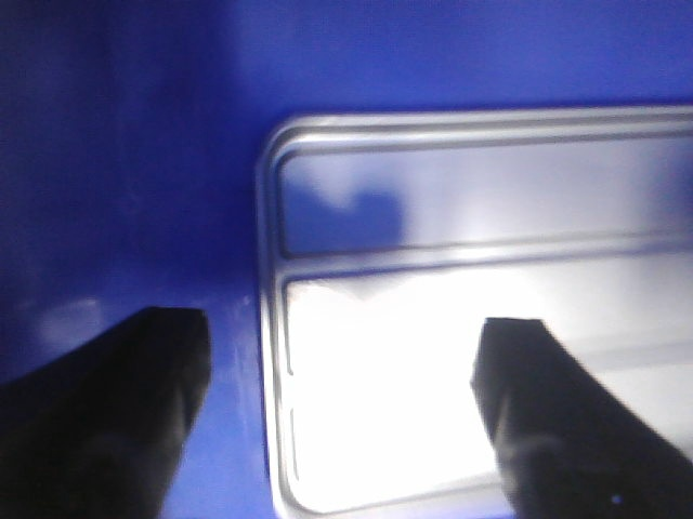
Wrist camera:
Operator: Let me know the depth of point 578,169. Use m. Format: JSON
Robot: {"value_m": 0.164}
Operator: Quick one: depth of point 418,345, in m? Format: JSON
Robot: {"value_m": 0.162}
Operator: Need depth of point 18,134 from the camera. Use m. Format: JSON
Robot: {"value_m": 0.139}
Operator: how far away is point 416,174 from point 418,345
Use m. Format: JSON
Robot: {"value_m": 0.051}
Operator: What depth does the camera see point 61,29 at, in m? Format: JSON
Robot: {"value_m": 0.136}
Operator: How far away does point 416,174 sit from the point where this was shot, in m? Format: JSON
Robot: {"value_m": 0.157}
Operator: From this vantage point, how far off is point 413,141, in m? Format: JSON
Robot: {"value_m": 0.155}
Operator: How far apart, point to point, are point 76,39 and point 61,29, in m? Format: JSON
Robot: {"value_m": 0.004}
